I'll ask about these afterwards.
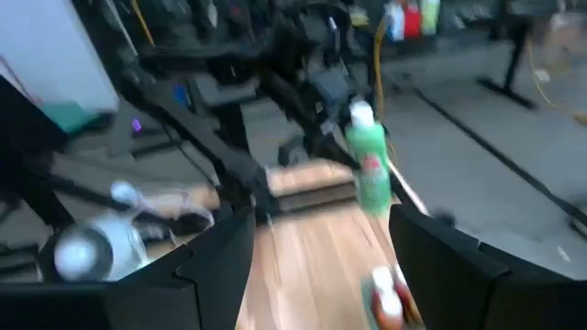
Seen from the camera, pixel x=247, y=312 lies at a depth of 1.7 feet.
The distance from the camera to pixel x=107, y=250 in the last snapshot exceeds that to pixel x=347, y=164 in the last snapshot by 0.2 feet.
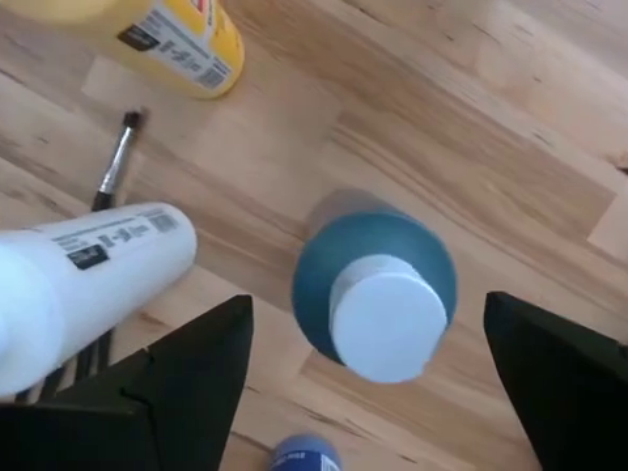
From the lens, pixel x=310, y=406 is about 0.9 feet away.
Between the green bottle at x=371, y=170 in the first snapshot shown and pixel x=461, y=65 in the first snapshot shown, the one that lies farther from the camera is pixel x=461, y=65 in the first snapshot shown.
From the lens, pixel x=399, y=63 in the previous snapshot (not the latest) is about 11.9 feet away.
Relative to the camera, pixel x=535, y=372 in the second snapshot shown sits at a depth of 0.3 feet.
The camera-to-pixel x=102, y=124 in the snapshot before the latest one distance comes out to 10.5 feet.
